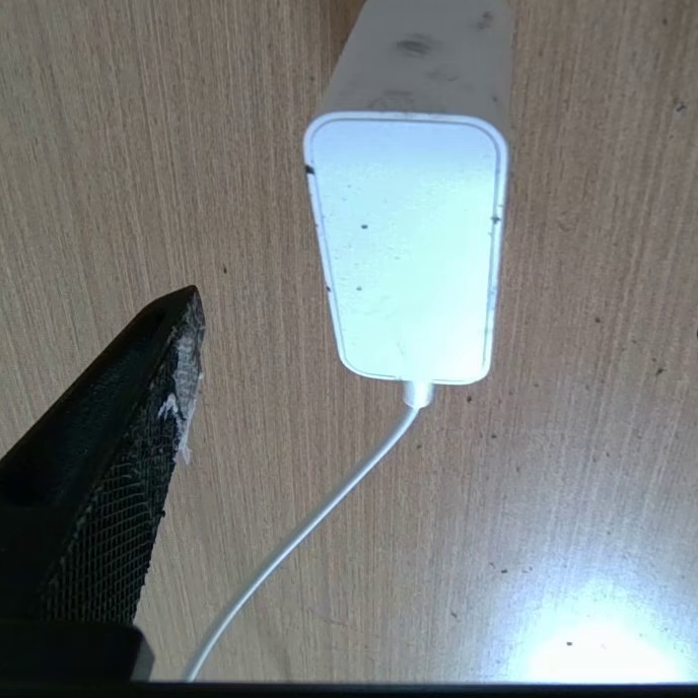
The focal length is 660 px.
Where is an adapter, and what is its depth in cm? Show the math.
Location: (403, 143)
Edges: (307, 183), (505, 189)
Size in pixels = √((505 - 307)² + (189 - 183)²) = 198 px
Physical size ≈ 2.9 cm
Depth = focal length × physical size / size in pixels = 660 × 2.9 / 198 = 9.7 cm
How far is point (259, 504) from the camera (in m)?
0.21
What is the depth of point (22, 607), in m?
0.06
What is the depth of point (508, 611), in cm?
22.1
